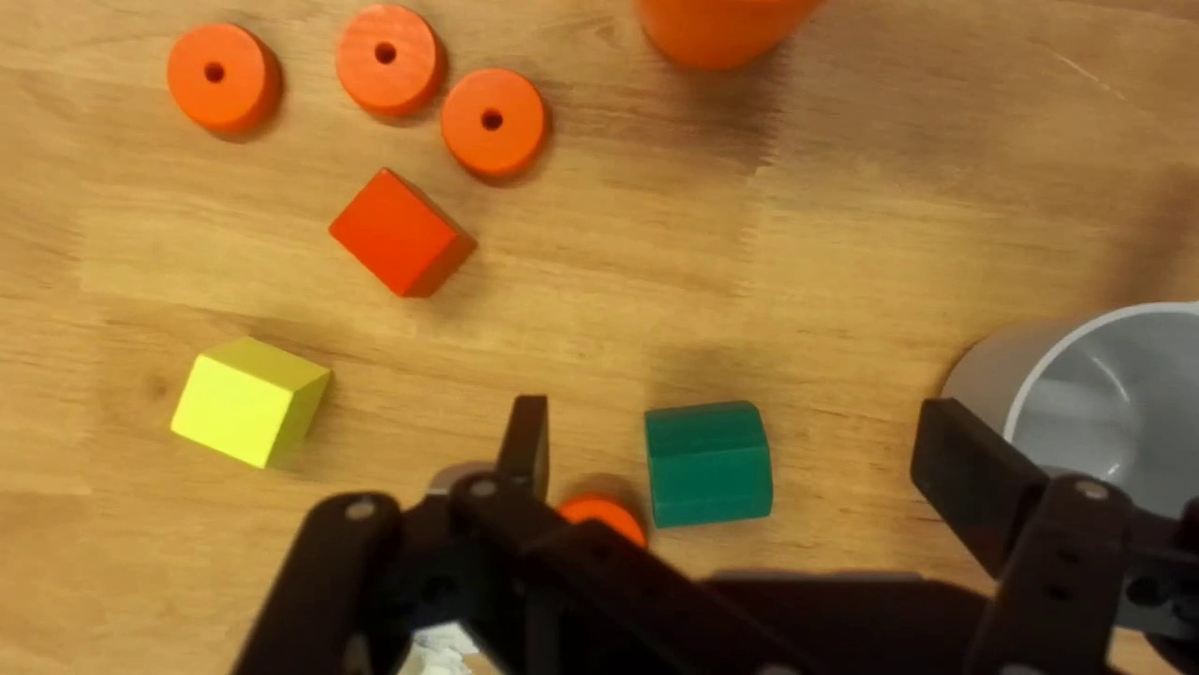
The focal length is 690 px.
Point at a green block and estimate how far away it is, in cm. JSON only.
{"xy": [708, 464], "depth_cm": 21.6}
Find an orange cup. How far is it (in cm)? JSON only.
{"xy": [721, 28], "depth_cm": 19.0}
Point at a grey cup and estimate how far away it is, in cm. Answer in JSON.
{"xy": [1076, 404], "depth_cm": 24.7}
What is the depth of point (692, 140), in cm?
24.8
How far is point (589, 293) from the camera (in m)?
0.251
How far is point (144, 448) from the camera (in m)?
0.255
